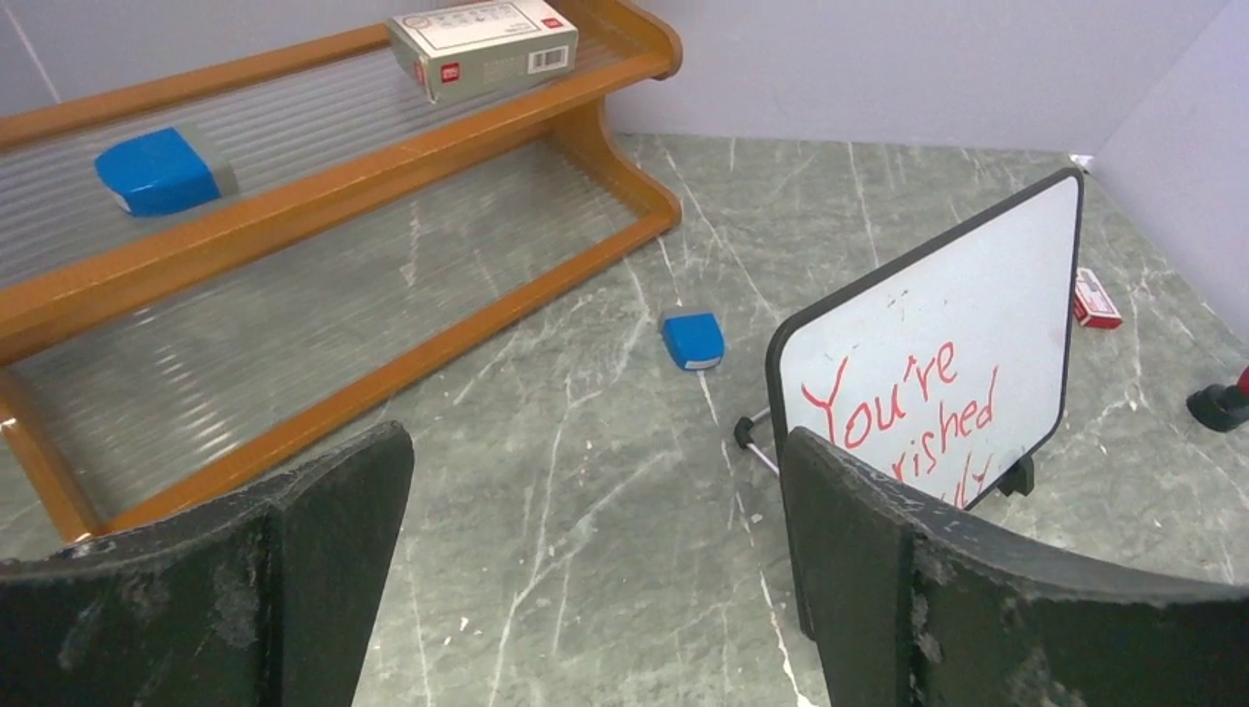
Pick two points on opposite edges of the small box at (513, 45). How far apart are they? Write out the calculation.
Physical size ≈ 12.2 cm
Edges: (400, 63), (577, 35)
Size in the image = sqrt((577 - 400)^2 + (63 - 35)^2) = 179 px
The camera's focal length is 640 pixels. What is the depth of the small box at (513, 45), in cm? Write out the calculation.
Depth = focal length * physical size / size in the image = 640 * 12.2 / 179 = 43.6 cm
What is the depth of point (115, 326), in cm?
44.9
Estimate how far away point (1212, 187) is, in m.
0.726
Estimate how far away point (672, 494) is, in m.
0.447
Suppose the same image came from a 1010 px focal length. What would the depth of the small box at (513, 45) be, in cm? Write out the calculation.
Depth = focal length * physical size / size in the image = 1010 * 12.2 / 179 = 68.8 cm
